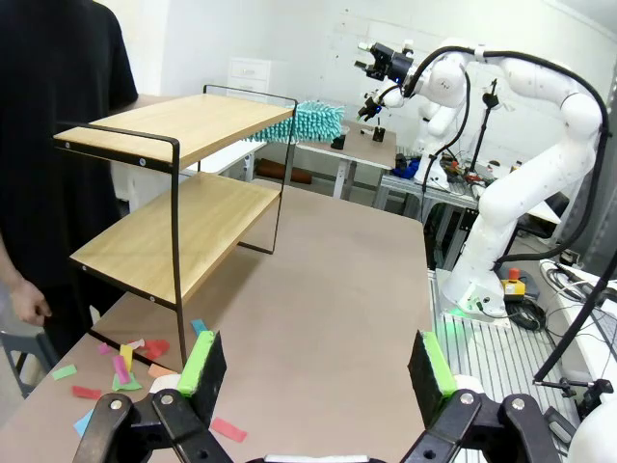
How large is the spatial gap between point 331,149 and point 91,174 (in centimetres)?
159.6

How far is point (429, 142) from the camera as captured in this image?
198.5 centimetres

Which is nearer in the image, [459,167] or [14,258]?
[14,258]

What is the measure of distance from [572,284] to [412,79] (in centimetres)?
89.3

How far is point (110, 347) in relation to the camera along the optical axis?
49.3 centimetres

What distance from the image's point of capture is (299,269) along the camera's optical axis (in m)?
0.791

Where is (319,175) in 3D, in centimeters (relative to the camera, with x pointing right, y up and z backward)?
(7.3, 69.8, -388.6)

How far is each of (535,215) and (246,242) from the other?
1836 millimetres

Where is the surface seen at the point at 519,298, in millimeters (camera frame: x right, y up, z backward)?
(684, -203, -1014)

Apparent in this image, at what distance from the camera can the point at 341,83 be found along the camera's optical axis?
11.032ft

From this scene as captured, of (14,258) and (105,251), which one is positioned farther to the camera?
(14,258)

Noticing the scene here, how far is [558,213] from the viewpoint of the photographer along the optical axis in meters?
1.947

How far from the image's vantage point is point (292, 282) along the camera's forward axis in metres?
0.746

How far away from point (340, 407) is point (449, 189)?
1.757 metres

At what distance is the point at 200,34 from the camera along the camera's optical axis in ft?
6.389

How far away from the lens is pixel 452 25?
2836 mm

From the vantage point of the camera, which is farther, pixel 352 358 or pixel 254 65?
pixel 254 65
